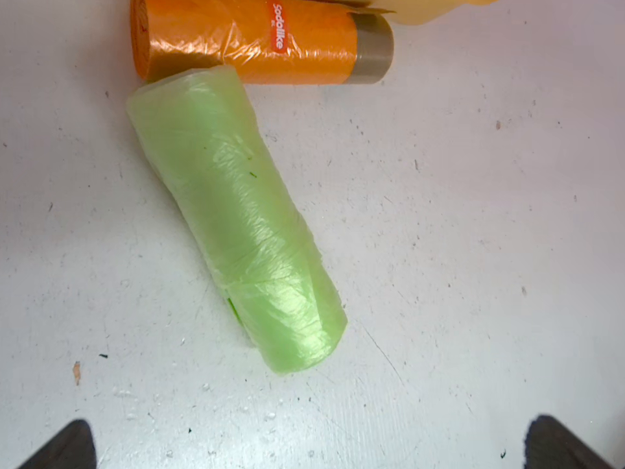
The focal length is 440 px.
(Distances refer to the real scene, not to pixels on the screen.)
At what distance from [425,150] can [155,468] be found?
25.5 centimetres

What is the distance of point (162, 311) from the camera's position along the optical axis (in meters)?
0.22

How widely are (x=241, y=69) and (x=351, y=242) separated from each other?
12.6cm

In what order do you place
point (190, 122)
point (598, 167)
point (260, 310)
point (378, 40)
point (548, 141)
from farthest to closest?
point (598, 167)
point (548, 141)
point (378, 40)
point (260, 310)
point (190, 122)

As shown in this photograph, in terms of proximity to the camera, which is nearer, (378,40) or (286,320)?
(286,320)

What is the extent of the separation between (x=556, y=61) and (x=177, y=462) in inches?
18.32

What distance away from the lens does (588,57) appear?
46.9 cm

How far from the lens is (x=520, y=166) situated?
1.280 ft

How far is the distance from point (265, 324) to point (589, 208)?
38.9 cm

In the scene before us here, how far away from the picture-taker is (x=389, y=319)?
300mm

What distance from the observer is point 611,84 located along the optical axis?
1.615 ft

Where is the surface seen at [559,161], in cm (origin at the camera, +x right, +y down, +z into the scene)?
(24.0, -6.9, 42.4)

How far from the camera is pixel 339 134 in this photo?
28.6 centimetres

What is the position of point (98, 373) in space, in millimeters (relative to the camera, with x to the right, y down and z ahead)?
(-99, 60, 205)

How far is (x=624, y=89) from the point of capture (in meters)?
0.51

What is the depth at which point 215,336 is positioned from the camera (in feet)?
0.77

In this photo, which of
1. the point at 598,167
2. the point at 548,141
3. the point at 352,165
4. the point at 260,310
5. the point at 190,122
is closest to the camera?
the point at 190,122

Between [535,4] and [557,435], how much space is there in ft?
1.49

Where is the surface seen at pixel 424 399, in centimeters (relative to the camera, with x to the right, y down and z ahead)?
(7.8, 10.6, 31.3)

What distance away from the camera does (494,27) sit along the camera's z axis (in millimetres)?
384

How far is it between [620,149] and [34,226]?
0.56 meters

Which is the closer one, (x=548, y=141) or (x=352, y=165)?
(x=352, y=165)
